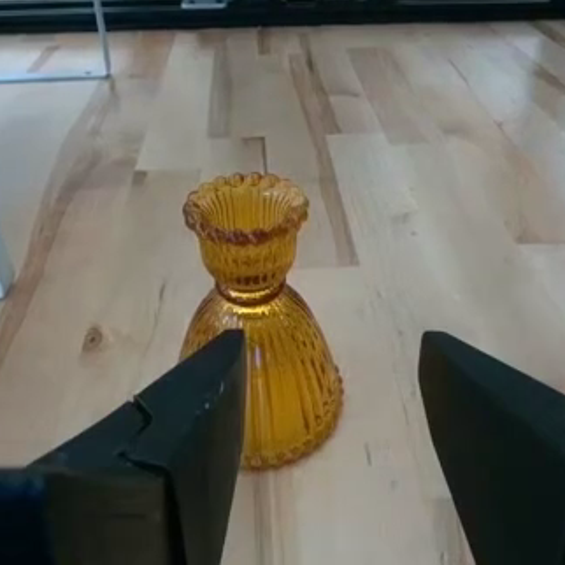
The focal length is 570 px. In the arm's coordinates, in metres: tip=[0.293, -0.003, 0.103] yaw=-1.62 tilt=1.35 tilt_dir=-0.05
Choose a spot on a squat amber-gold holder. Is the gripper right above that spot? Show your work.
Squat amber-gold holder: pixel (260, 323)
Spot straight below the gripper: below the picture
Error right in the picture ~ -0.019 m
Error up in the picture ~ 0.061 m
Picture right, in the arm's axes = (cos(yaw), sin(yaw)) = (cos(-1.62), sin(-1.62)) = (-0.049, -0.999)
Picture up, in the arm's axes = (-sin(yaw), cos(yaw)) = (0.999, -0.049)
Move = error right * picture right + error up * picture up = -0.019 * (-0.049, -0.999) + 0.061 * (0.999, -0.049) = (0.062, 0.016) m
Target = tip + move = (0.293, -0.003) + (0.062, 0.016) = (0.355, 0.013) m
Distance to move = sqrt(0.062**2 + 0.016**2) = 0.064 m
Lined up (within 0.02 m)? 0.064 >= 0.02, so no
